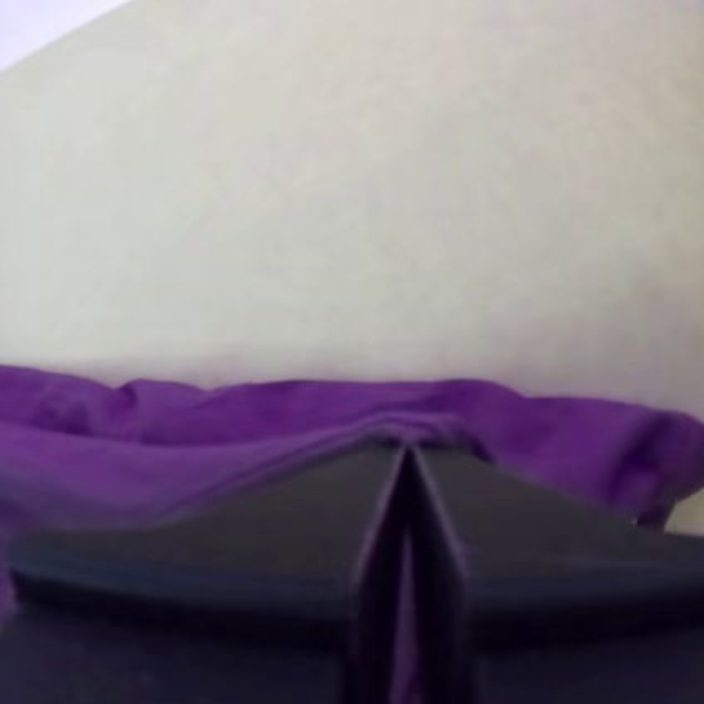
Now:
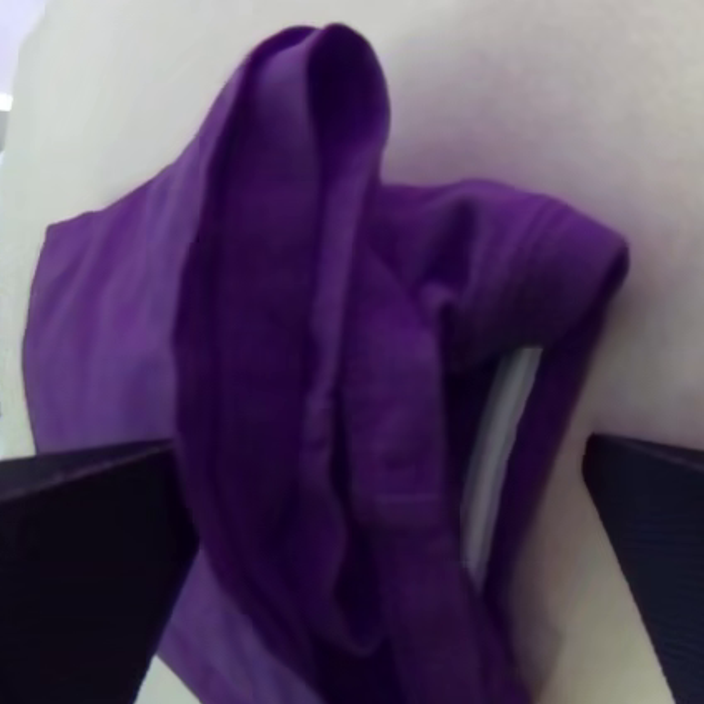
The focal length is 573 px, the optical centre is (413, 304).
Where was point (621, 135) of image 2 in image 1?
[309, 356]
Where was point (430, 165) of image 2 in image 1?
[212, 361]
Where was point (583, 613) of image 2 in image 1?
hidden
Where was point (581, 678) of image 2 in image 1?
hidden
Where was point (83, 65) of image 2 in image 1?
out of view
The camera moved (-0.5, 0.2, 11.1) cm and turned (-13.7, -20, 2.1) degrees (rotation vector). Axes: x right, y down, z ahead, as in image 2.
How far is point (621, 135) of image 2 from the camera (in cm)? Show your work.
Same point in image 1: (309, 356)
Lens distortion: too large to triangulate
Depth: about 10.7 cm
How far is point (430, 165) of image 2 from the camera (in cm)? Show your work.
Same point in image 1: (212, 361)
Lens distortion: too large to triangulate
Depth: about 13.7 cm
